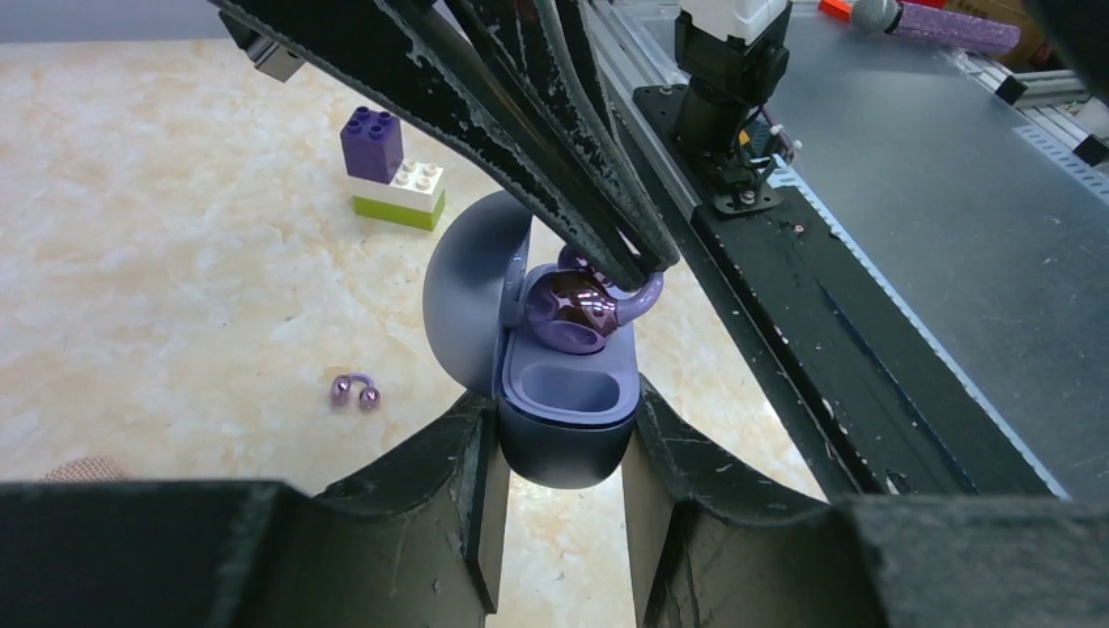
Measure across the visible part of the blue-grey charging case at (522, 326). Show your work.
True span ≈ 6.0 cm
Opposite edges: (451, 223), (617, 463)
Apparent span = √((617 - 451)² + (463 - 223)²) = 292 px
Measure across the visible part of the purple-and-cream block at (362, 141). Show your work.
True span ≈ 4.2 cm
Opposite edges: (340, 137), (402, 151)
Apparent span = √((402 - 340)² + (151 - 137)²) = 64 px
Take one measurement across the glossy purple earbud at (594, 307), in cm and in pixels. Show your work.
True span ≈ 2.0 cm
Opposite edges: (531, 290), (633, 319)
Apparent span = √((633 - 531)² + (319 - 290)²) = 106 px
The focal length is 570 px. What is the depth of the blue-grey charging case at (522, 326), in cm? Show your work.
Depth = focal length × true span / apparent span = 570 × 6.0 / 292 = 11.7 cm
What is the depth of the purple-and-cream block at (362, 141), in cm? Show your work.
Depth = focal length × true span / apparent span = 570 × 4.2 / 64 = 37.4 cm
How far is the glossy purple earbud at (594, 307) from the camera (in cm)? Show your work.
Depth = focal length × true span / apparent span = 570 × 2.0 / 106 = 10.8 cm
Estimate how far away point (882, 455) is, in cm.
37.8
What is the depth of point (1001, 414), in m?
0.409
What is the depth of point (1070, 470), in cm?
38.8
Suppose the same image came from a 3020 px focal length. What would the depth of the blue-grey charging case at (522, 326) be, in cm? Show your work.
Depth = focal length × true span / apparent span = 3020 × 6.0 / 292 = 62.1 cm
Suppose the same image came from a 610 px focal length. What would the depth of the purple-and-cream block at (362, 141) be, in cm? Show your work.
Depth = focal length × true span / apparent span = 610 × 4.2 / 64 = 40.0 cm
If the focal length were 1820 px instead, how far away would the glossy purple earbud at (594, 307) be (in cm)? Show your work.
Depth = focal length × true span / apparent span = 1820 × 2.0 / 106 = 34.3 cm
